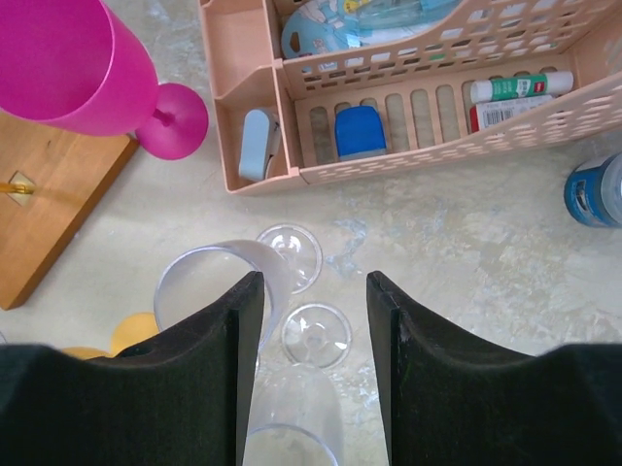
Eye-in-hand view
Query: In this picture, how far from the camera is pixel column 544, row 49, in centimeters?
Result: 32.4 centimetres.
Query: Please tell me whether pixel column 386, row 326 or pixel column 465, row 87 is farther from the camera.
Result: Pixel column 465, row 87.
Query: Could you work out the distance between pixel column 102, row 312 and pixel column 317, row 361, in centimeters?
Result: 22.4 centimetres.
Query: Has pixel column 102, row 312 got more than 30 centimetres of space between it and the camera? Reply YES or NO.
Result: YES.
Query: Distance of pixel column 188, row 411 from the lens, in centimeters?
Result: 6.4 centimetres.
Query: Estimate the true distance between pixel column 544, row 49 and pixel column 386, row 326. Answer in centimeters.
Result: 33.7 centimetres.
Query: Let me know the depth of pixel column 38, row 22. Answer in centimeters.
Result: 23.2 centimetres.
